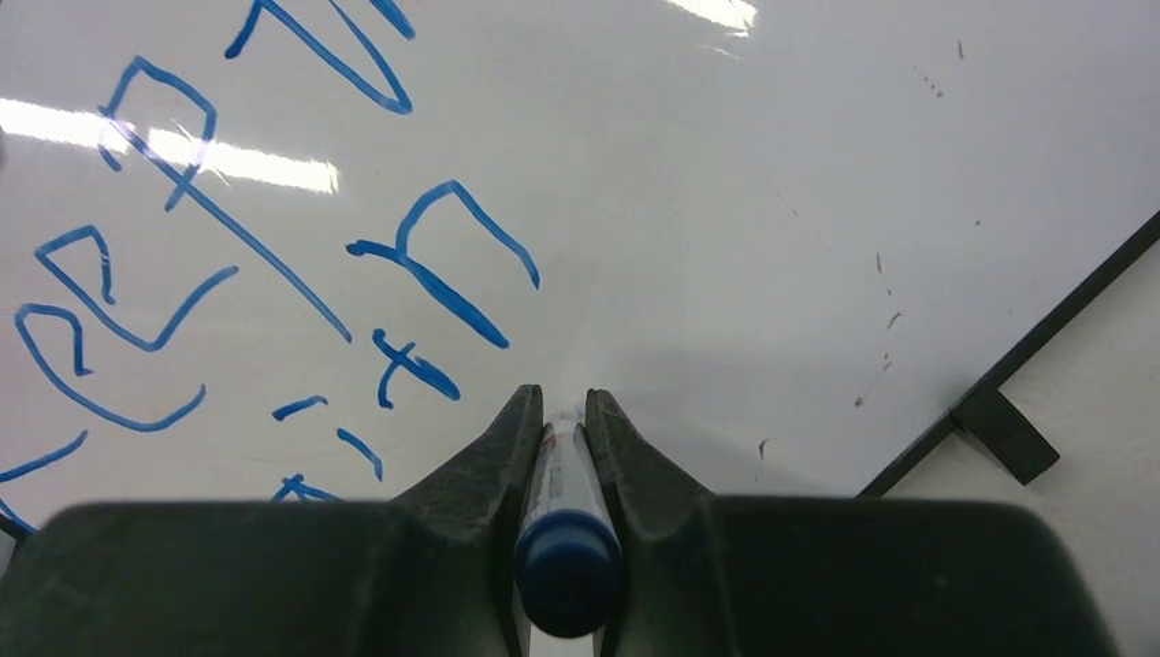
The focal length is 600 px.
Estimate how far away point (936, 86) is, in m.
0.153
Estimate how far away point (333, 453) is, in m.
0.198
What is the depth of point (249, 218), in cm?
18.1
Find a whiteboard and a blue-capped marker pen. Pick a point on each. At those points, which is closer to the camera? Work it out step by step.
Whiteboard: pixel (739, 211), depth ≈ 16.6 cm
Blue-capped marker pen: pixel (569, 582), depth ≈ 7.0 cm
Compare the depths: 7.0 < 16.6
Answer: blue-capped marker pen
